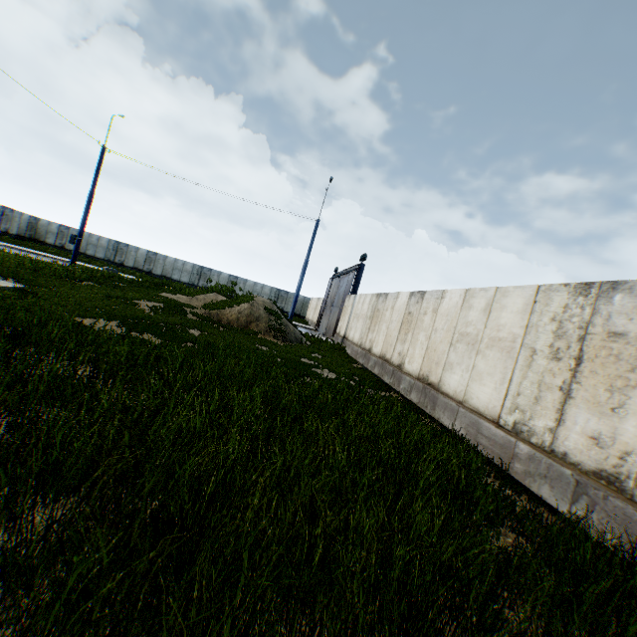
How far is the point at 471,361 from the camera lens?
25.5 feet

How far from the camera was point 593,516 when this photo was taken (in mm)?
4348

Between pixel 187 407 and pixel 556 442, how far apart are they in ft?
18.6

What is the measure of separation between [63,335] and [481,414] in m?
8.77

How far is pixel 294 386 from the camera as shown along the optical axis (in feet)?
22.0

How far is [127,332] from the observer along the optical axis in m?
7.83

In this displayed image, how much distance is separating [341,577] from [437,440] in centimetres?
498

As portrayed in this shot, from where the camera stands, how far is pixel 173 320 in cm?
1079

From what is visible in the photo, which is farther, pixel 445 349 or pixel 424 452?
pixel 445 349

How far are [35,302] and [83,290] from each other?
3359 millimetres

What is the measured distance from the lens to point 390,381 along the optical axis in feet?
38.8

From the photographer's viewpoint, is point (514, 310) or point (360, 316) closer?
point (514, 310)

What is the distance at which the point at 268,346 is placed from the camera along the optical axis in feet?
42.7

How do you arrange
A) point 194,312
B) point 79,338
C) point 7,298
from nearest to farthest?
point 79,338, point 7,298, point 194,312

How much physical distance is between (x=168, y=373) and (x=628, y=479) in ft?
22.5

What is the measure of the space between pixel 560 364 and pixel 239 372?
6295 millimetres

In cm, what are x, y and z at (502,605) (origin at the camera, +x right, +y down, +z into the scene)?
(134, 210, 233)

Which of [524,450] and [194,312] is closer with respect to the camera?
[524,450]

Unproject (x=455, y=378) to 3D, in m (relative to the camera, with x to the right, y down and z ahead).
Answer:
(3.52, 1.55, 8.20)

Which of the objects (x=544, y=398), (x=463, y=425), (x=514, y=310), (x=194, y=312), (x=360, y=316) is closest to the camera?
(x=544, y=398)

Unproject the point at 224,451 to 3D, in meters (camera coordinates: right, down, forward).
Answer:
(-0.97, 1.37, 3.29)

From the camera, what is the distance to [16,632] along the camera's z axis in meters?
1.66

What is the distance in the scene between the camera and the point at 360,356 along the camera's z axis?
16062mm
